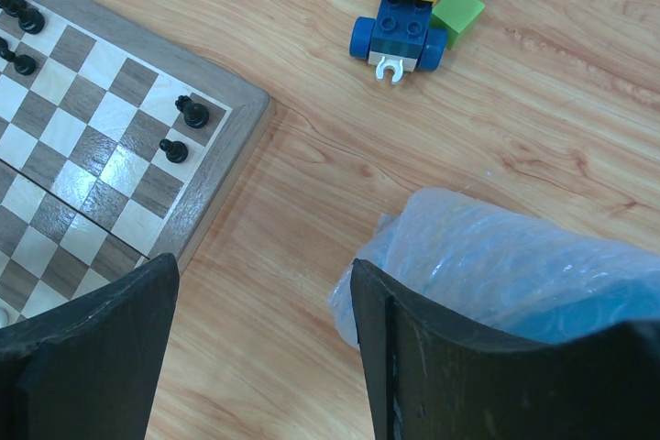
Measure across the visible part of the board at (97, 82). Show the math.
Actual size ≈ 14.3 cm
Opposite edges: (38, 185), (133, 22)
Apparent size = √((133 - 38)² + (185 - 22)²) = 189 px
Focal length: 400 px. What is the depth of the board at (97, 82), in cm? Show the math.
Distance = focal length × actual size / apparent size = 400 × 14.3 / 189 = 30.3 cm
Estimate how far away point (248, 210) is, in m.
0.29
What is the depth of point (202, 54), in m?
0.31
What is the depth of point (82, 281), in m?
0.28
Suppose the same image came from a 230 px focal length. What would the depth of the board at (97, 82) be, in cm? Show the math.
Distance = focal length × actual size / apparent size = 230 × 14.3 / 189 = 17.4 cm
